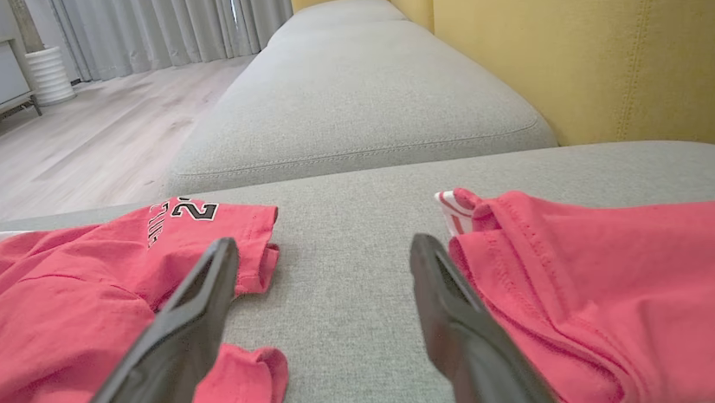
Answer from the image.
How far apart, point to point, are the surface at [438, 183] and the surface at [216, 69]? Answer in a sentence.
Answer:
The straight-line distance between the surface at [438, 183] and the surface at [216, 69] is 308.3cm.
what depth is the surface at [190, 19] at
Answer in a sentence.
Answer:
The camera sees the surface at [190, 19] at a depth of 337.3cm.
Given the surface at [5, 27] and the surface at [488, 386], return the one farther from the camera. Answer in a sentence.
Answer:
Ranking the surface at [5, 27] and the surface at [488, 386] by depth, the farther comes out as the surface at [5, 27].
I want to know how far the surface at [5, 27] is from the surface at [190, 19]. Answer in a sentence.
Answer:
Taking depth into account, the surface at [5, 27] and the surface at [190, 19] are 128.1cm apart.
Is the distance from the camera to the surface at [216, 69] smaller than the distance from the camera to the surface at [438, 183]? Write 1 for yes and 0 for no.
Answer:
0
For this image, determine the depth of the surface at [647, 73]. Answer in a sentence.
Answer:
From where the picture was taken, the surface at [647, 73] is about 50.1cm away.
